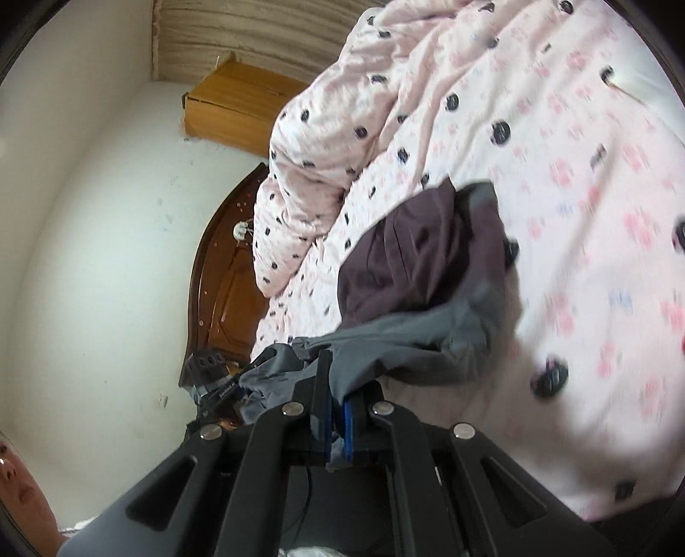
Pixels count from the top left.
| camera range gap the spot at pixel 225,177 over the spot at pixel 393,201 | 1.3 m |
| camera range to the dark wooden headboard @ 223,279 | 1.6 m |
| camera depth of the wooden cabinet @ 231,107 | 1.5 m |
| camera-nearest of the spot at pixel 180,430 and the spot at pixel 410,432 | the spot at pixel 410,432 |
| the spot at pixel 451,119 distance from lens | 0.3 m |
